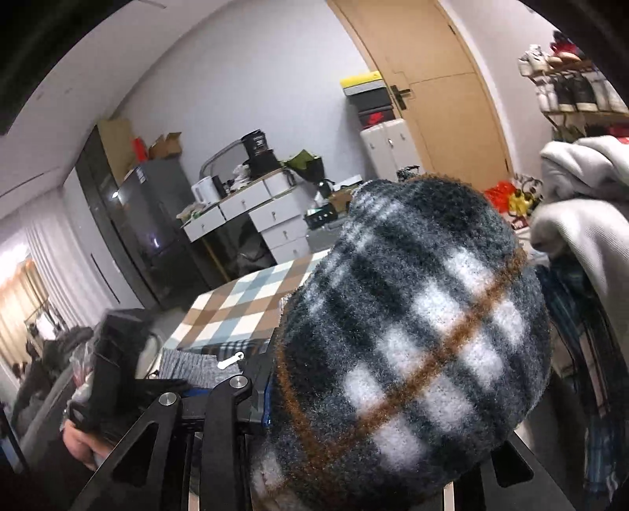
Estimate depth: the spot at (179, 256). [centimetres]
The spot at (179, 256) sits about 174.6 centimetres away.
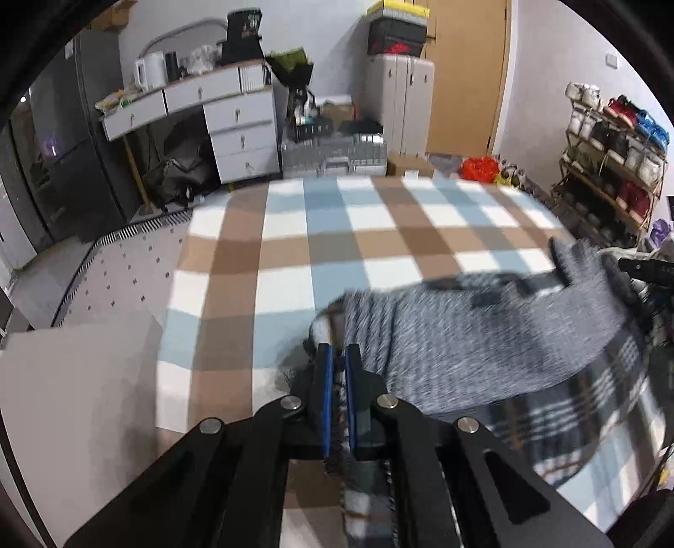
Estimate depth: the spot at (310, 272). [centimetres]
The spot at (310, 272) sits about 29.9 centimetres away.
